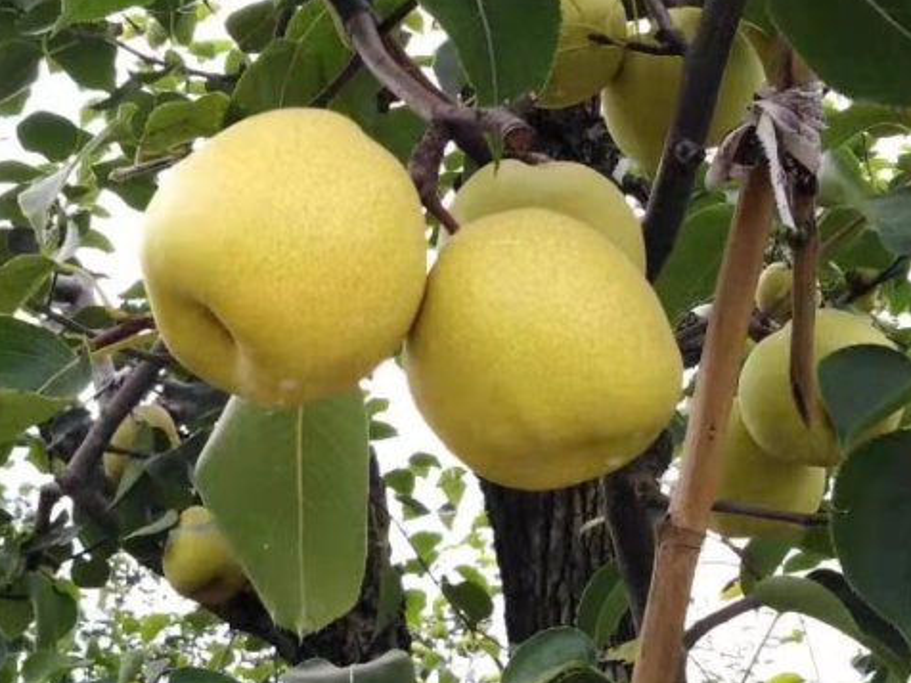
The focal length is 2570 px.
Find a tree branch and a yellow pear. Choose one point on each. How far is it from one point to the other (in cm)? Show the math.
Tree branch: at (701, 75), depth ≈ 81.2 cm
Yellow pear: at (284, 257), depth ≈ 69.7 cm
Difference across the image ≈ 14.2 cm
Depth difference = 81.2 − 69.7 = 11.5 cm
Distance = √(difference across the image² + depth difference²) = √(14.2² + 11.5²) = 18.3 cm
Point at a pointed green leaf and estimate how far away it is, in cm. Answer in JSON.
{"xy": [293, 504], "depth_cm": 83.4}
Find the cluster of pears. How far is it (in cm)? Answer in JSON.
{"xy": [364, 291], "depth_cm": 70.8}
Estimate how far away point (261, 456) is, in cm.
82.9
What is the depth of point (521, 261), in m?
0.718
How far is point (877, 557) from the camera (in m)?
0.869
